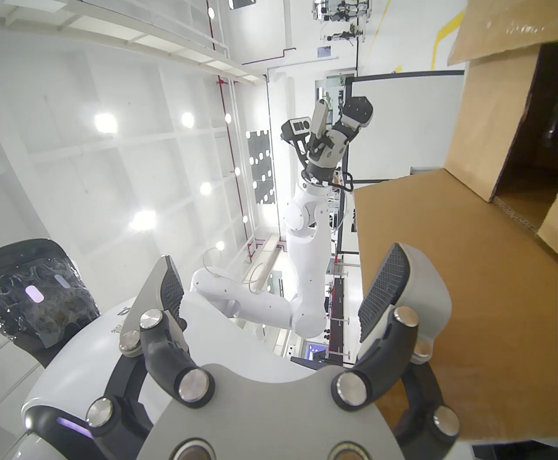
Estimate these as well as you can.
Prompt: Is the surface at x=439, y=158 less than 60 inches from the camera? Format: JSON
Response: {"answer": true}

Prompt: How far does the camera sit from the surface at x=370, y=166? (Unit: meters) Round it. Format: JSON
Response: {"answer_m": 0.83}

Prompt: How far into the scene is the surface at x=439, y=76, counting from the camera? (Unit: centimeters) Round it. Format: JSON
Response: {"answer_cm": 64}

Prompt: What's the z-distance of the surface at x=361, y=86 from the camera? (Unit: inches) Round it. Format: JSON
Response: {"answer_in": 28}

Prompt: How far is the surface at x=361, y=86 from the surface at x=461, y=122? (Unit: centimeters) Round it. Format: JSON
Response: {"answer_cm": 62}

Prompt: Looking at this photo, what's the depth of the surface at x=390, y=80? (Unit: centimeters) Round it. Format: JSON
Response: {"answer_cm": 68}

